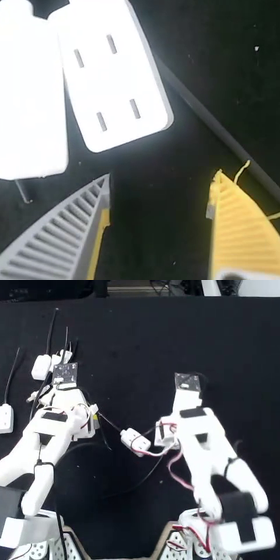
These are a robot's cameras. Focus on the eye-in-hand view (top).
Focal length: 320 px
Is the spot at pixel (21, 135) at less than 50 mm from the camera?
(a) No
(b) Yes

(a)

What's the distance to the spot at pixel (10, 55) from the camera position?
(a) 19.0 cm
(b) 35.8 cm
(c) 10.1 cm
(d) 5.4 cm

(c)

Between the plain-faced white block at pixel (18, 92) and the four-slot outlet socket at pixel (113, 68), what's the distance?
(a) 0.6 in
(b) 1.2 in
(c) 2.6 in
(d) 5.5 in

(b)

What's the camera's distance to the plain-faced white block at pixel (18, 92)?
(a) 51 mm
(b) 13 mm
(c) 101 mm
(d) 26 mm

(c)

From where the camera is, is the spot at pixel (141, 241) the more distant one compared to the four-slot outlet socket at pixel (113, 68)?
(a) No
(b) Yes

(b)

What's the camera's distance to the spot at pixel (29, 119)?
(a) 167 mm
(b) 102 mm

(b)

